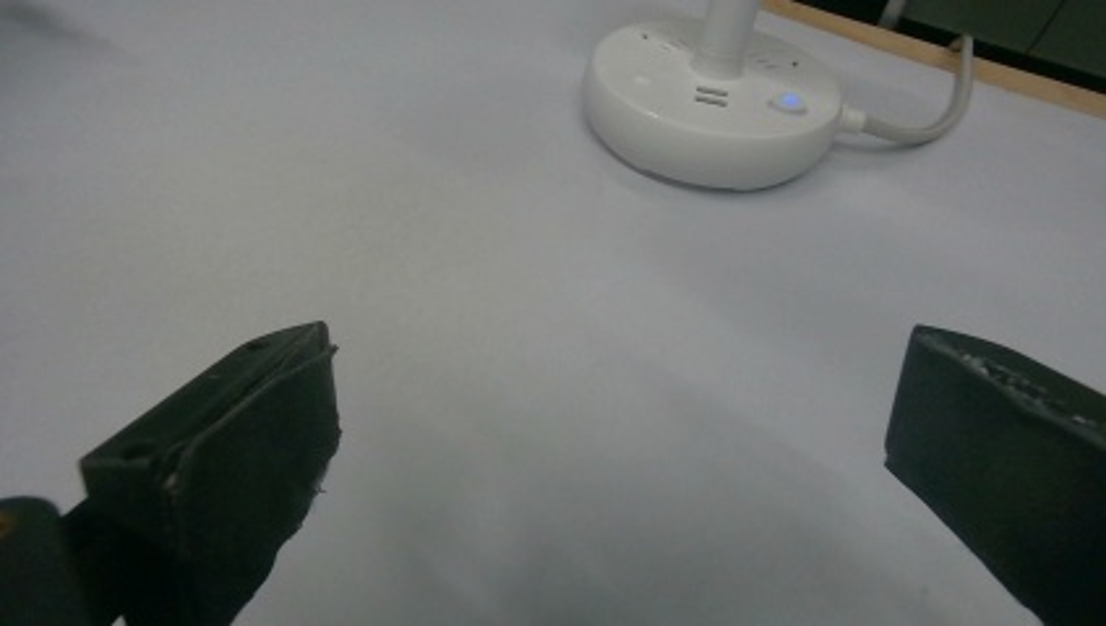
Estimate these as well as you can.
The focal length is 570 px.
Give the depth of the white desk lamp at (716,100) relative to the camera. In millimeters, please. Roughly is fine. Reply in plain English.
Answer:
It's 241 millimeters away.
